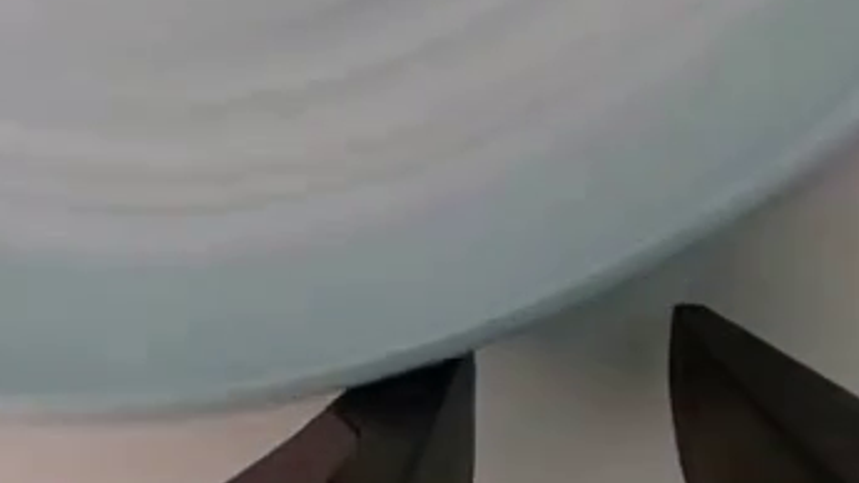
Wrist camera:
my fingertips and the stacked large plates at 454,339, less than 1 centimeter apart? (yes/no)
no
